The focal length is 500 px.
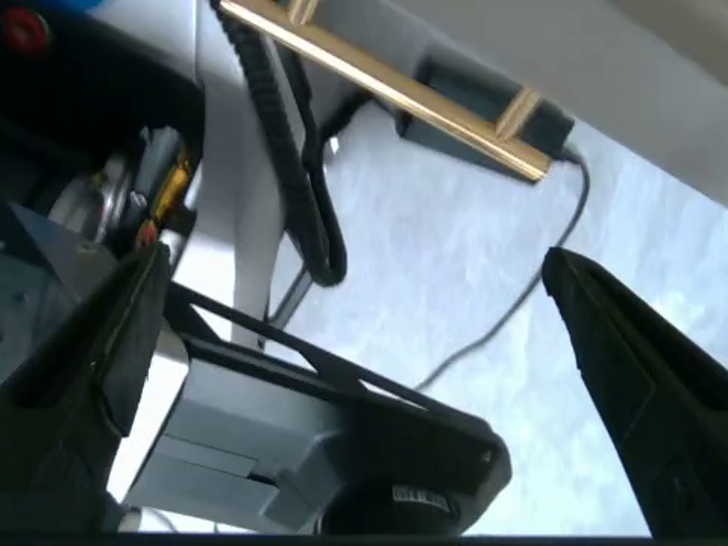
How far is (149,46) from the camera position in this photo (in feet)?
1.114

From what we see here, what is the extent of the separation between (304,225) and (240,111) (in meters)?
0.120

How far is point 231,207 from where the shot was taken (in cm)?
41.8

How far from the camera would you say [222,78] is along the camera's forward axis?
0.350 m

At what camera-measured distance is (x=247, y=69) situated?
0.343 metres

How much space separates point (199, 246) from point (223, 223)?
0.036 metres

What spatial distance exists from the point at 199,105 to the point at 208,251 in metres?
0.134

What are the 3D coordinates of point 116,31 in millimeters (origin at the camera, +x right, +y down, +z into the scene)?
(-174, -170, 333)

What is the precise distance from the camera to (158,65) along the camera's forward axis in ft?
1.147

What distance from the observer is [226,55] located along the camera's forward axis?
33.9 centimetres

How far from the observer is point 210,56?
13.36 inches

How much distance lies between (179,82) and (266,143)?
77 millimetres

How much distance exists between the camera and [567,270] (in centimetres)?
11.6

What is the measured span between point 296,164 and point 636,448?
1.160 ft

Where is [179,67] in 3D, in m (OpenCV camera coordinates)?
(-0.133, -0.149, 0.349)

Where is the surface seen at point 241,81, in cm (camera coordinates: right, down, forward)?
(-8.8, -13.8, 35.1)

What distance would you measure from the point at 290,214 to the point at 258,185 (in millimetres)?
43

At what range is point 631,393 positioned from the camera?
0.093 m
